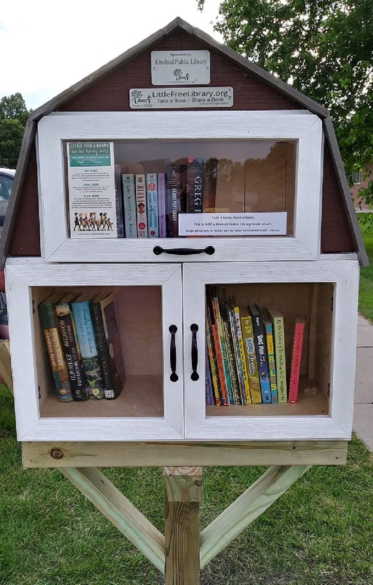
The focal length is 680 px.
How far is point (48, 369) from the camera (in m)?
1.557
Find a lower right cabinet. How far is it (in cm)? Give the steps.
Pixel: (270, 349)
Edge pixels: (232, 440), (320, 256)
Size in pixels = √((320 - 232)² + (440 - 256)²) = 204 px
Real size ≈ 45.2 cm
Depth = focal length · real size / size in pixels = 680 · 45.2 / 204 = 150.7 cm
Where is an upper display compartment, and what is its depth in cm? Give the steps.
Pixel: (181, 186)
Edge pixels: (40, 186), (319, 184)
Size in pixels = √((319 - 40)² + (186 - 184)²) = 279 px
Real size ≈ 58.0 cm
Depth = focal length · real size / size in pixels = 680 · 58.0 / 279 = 141.4 cm
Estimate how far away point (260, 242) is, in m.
1.421
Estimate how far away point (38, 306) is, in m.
1.504
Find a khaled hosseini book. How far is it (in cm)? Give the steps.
Pixel: (55, 351)
Edge pixels: (45, 300), (66, 401)
Size in pixels = √((66 - 45)² + (401 - 300)²) = 103 px
Real size ≈ 23.3 cm
Depth = focal length · real size / size in pixels = 680 · 23.3 / 103 = 153.8 cm
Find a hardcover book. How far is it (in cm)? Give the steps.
Pixel: (103, 351)
Edge pixels: (95, 297), (112, 398)
Size in pixels = √((112 - 95)² + (398 - 297)²) = 102 px
Real size ≈ 23.7 cm
Depth = focal length · real size / size in pixels = 680 · 23.7 / 102 = 158.0 cm
